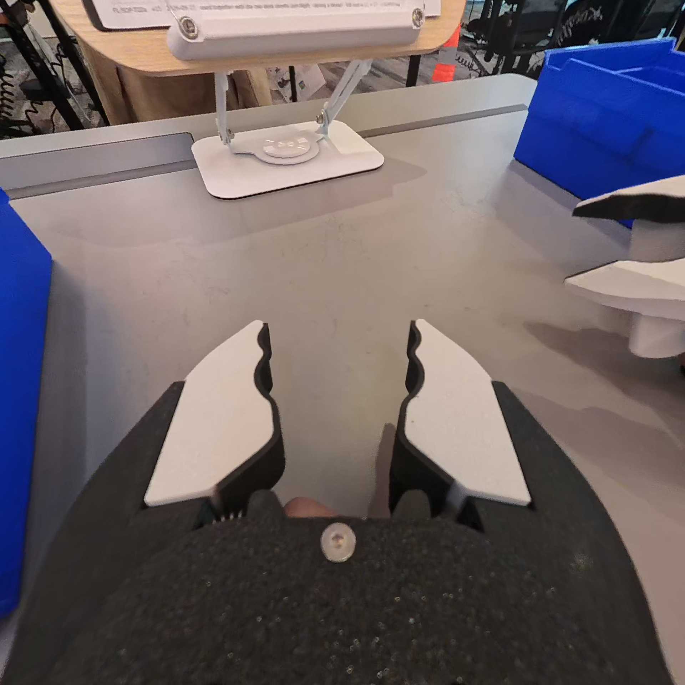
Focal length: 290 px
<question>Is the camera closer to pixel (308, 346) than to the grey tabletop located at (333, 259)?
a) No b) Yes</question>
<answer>b</answer>
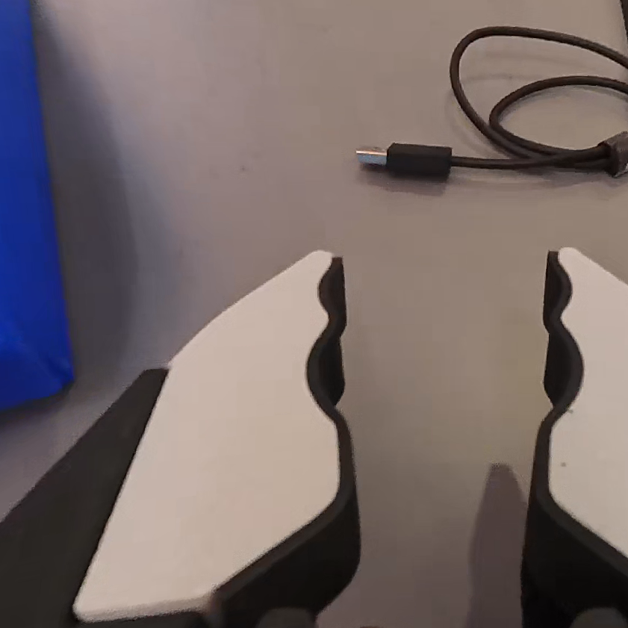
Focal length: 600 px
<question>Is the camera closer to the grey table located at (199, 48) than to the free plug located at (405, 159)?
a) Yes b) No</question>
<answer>b</answer>
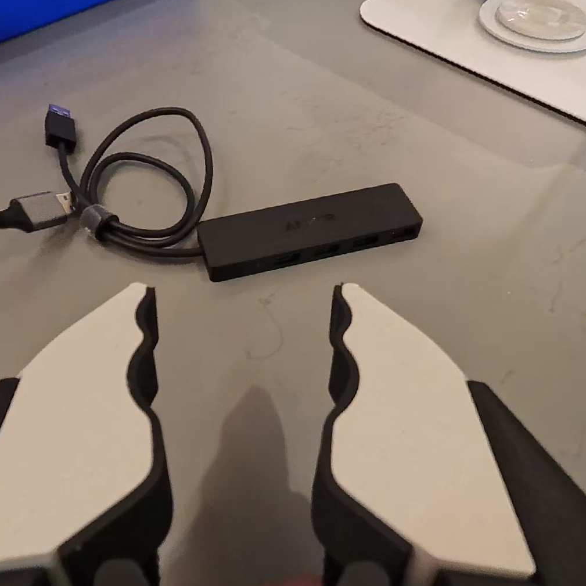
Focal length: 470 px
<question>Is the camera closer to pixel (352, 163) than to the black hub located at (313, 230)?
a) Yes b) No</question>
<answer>b</answer>
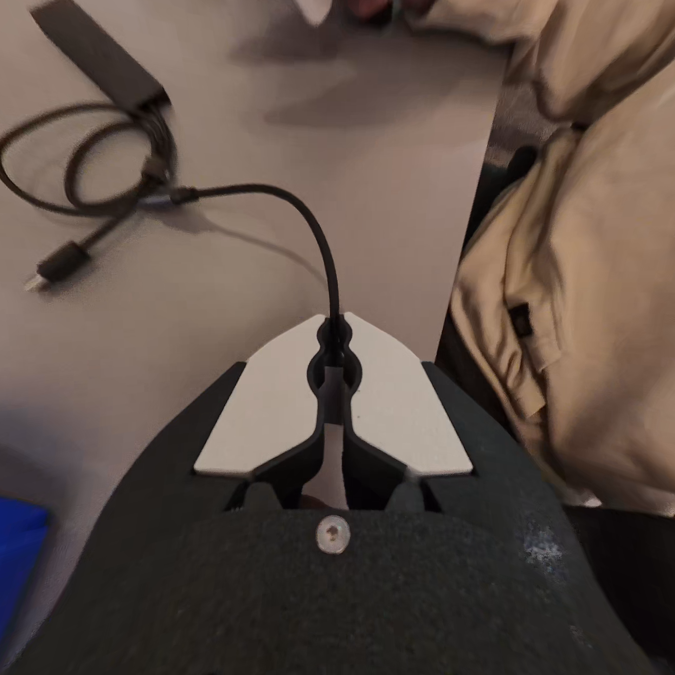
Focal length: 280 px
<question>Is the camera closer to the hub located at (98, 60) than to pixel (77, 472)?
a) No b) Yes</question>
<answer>a</answer>
